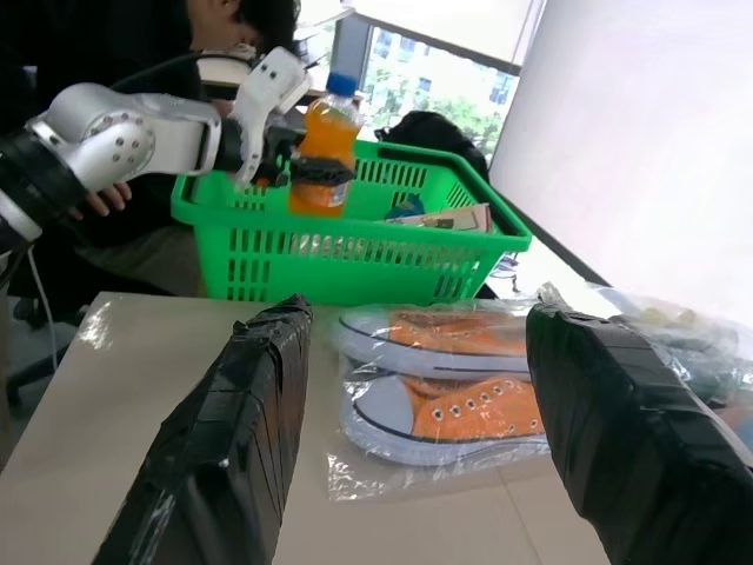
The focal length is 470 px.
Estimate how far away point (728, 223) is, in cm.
74.6
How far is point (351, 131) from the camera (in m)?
0.501
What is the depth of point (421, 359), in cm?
40.5
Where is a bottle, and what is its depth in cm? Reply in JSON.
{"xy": [333, 118], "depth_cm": 48.2}
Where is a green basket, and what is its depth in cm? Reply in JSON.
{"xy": [260, 252], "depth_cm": 49.6}
